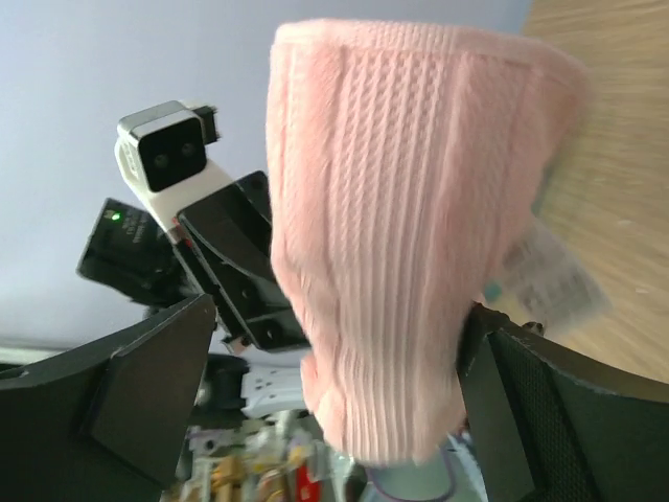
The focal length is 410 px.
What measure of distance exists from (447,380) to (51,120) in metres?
0.738

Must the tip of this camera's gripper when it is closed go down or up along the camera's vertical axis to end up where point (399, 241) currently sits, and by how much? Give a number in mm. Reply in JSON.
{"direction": "up", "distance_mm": 21}

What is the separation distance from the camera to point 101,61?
611 mm

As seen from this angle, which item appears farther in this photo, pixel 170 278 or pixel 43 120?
pixel 43 120

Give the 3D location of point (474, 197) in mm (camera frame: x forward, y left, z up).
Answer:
(114, -39, 15)

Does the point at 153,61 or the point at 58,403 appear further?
the point at 153,61

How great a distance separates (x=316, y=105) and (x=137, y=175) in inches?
6.29

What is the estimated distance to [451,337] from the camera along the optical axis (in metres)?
0.138

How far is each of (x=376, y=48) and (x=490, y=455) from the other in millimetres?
114

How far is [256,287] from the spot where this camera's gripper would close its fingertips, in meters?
0.103

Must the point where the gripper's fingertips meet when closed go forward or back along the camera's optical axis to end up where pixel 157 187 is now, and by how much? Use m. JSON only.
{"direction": "forward", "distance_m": 0.095}

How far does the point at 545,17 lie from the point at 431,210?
647 mm

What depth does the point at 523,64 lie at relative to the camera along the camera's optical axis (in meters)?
0.101

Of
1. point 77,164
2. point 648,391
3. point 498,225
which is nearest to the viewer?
point 648,391

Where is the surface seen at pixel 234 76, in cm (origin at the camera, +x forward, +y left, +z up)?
(65.1, 16.2, 27.8)

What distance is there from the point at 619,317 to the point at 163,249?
17.21 inches

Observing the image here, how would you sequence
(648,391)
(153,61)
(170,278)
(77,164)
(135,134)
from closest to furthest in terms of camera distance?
(648,391) < (135,134) < (170,278) < (153,61) < (77,164)

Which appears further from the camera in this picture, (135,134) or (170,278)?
(170,278)

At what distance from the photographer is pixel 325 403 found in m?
0.175

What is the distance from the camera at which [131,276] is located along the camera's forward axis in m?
0.299

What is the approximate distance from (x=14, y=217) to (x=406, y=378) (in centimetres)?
80.6

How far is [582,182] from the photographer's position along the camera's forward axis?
19.08 inches

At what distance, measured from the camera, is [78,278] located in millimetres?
764

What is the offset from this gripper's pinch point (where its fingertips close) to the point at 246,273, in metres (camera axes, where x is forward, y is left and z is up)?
(0.075, 0.046, 0.005)

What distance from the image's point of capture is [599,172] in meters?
0.465

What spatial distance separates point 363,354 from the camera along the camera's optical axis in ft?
0.496

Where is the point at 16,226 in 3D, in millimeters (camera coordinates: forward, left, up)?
(706, 558, 42)
